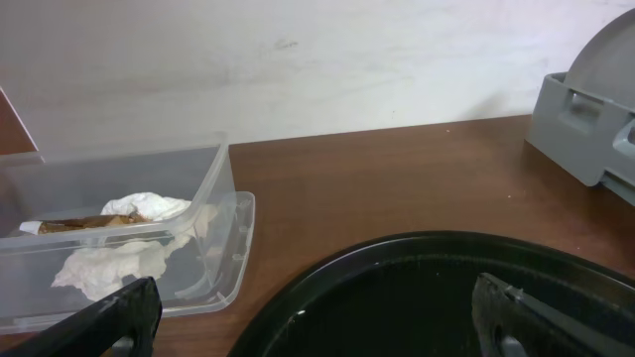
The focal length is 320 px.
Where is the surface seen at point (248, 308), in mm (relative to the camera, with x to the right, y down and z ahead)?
(-65, 121, 299)

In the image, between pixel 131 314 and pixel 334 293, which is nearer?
pixel 131 314

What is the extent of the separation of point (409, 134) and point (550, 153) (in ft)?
0.713

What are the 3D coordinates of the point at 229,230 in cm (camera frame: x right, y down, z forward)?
(-10.6, 6.2, 38.4)

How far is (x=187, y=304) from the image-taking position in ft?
0.982

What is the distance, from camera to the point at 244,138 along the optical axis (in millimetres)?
631

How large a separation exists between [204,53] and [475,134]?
49.1 cm

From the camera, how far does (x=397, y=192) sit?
0.435 meters

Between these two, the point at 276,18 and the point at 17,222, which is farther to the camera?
the point at 276,18

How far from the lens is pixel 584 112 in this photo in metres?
0.418

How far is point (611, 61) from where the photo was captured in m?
0.388

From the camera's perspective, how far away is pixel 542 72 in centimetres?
57.6

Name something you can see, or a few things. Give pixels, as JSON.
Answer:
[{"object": "clear tub", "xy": [223, 183]}]

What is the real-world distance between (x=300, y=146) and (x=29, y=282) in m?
0.414

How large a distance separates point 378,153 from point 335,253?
0.263m

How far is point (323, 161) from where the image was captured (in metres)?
0.536

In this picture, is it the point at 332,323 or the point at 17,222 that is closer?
the point at 332,323

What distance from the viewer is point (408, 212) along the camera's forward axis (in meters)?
0.397
